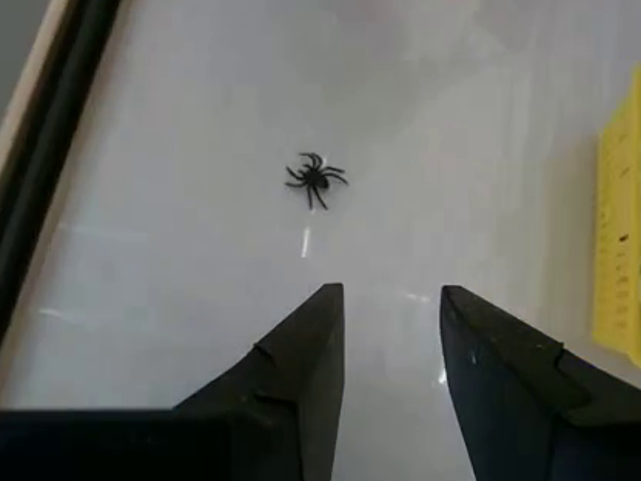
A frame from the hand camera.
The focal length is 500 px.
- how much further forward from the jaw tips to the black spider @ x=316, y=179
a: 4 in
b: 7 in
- b
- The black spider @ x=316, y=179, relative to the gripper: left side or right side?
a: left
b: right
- a
